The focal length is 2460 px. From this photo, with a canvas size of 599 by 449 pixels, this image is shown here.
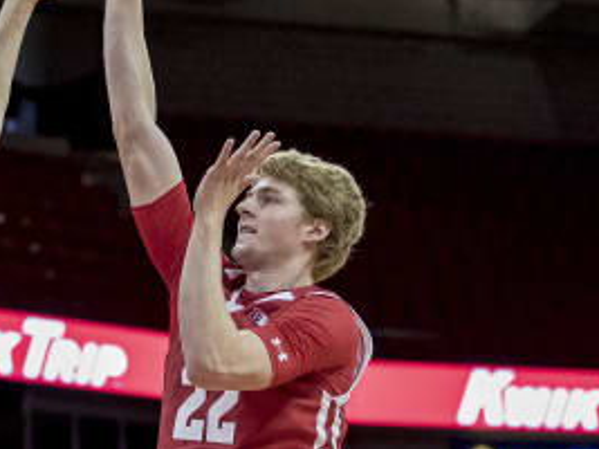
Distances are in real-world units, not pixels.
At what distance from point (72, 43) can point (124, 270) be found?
496cm

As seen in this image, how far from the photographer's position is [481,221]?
30.5 meters

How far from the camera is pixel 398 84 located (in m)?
32.7

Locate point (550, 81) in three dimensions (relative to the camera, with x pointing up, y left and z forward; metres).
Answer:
(1.92, -3.39, 33.59)

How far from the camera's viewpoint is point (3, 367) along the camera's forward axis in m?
23.3

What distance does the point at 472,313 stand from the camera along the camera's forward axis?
28741 millimetres

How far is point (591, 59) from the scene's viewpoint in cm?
3382

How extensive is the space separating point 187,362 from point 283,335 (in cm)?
31

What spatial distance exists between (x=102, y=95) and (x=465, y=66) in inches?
223

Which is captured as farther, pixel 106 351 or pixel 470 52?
pixel 470 52

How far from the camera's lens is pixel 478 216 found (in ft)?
100

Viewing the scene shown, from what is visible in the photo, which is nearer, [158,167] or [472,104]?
[158,167]

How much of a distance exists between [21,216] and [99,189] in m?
1.88

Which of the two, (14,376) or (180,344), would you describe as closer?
(180,344)

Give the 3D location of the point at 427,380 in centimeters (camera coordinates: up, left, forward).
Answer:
(-169, -138, 2676)

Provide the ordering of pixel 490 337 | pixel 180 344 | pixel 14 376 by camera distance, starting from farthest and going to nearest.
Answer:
pixel 490 337
pixel 14 376
pixel 180 344

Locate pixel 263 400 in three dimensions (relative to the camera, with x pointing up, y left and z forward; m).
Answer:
(-0.43, 0.09, 6.06)

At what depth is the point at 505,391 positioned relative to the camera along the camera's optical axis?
89.1ft

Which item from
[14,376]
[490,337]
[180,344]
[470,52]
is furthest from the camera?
[470,52]

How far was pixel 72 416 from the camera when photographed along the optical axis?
28.2 metres

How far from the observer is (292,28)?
107 feet

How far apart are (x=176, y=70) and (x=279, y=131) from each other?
70.6 inches

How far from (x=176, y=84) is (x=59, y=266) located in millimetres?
5985
